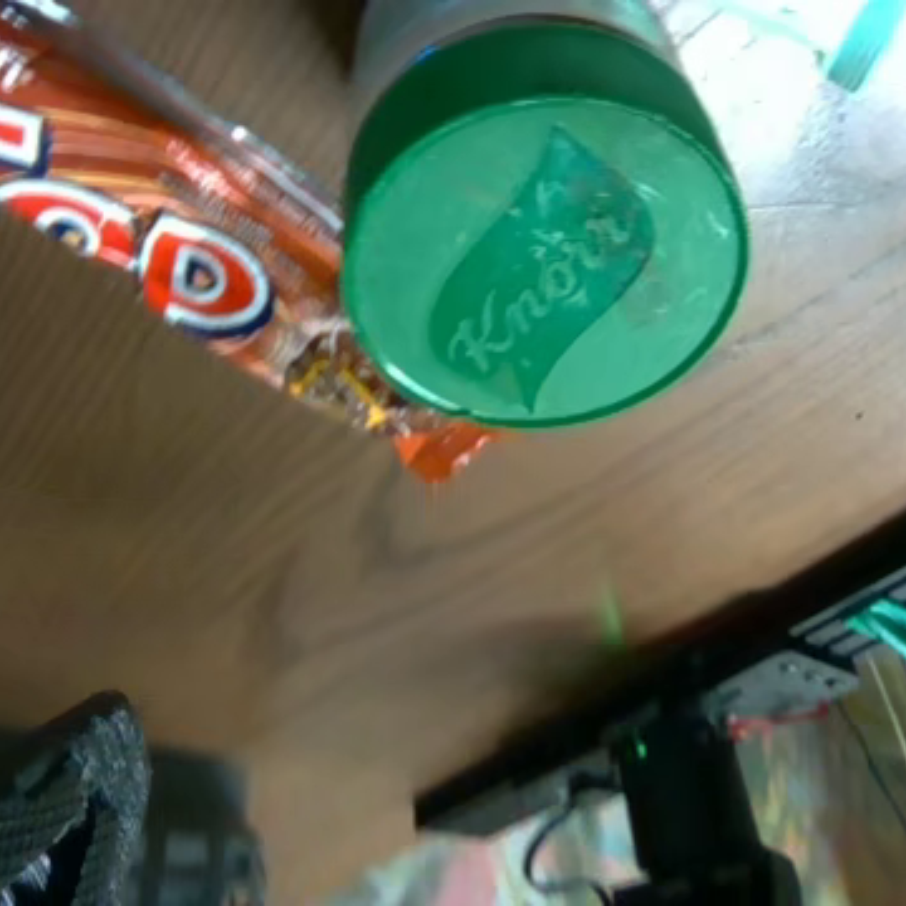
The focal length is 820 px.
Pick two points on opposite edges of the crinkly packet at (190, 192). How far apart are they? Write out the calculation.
True size ~ 4.2 cm
Endpoints: (138, 279), (232, 124)
Size in pixels = sqrt((232 - 138)**2 + (279 - 124)**2) = 181 px
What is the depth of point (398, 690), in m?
0.415
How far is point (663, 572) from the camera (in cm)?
35.8
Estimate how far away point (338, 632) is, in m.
0.366
